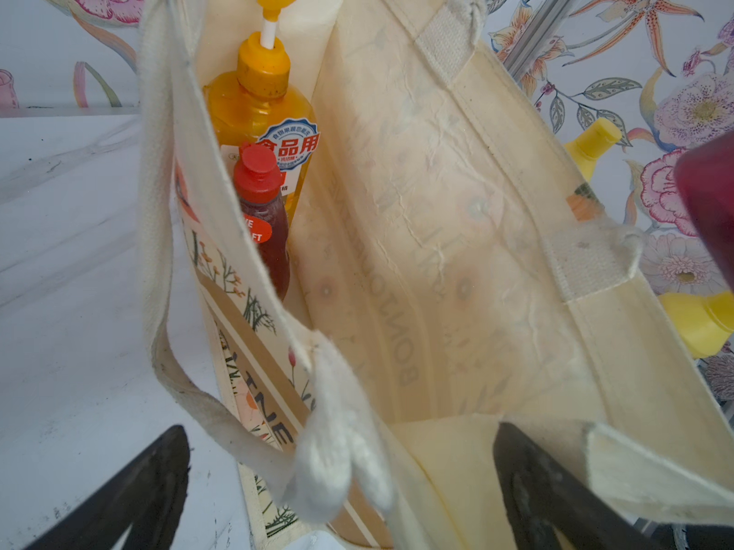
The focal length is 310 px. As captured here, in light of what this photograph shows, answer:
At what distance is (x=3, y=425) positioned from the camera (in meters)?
0.231

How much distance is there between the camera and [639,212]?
63.4 cm

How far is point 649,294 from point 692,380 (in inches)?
1.40

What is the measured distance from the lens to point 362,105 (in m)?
0.242

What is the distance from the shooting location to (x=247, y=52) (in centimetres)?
18.5

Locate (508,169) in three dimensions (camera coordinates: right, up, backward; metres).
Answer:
(0.083, 0.059, -0.190)

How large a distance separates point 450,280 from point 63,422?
338mm

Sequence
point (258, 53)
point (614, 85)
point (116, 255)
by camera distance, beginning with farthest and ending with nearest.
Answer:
point (614, 85), point (116, 255), point (258, 53)

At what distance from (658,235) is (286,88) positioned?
0.729 m

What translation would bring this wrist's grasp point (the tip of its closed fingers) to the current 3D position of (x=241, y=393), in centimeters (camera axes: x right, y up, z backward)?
(-12.0, -6.4, -20.8)

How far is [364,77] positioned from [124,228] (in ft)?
1.011

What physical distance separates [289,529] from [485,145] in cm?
32.8

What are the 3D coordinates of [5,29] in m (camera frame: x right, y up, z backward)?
(-0.403, 0.257, -0.305)

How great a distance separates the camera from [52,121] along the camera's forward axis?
1.165 ft

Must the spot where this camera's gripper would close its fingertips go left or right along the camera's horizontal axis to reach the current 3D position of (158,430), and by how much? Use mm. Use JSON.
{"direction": "left", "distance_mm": 183}

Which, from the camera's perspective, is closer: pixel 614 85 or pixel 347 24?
pixel 347 24

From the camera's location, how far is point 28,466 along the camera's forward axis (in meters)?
0.227

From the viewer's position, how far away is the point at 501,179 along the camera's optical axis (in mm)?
193

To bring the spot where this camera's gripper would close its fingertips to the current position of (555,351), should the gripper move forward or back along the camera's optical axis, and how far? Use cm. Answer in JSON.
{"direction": "forward", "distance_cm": 7.5}

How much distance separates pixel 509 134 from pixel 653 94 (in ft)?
2.013

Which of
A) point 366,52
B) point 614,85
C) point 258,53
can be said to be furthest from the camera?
point 614,85

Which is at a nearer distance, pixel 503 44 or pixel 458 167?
pixel 458 167

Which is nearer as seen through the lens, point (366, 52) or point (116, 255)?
point (366, 52)

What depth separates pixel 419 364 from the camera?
0.240 m

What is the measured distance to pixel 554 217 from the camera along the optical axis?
0.572ft

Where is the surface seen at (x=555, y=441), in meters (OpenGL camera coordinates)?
(0.047, -0.039, -0.083)

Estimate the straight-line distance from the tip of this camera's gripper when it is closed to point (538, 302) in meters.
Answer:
0.136
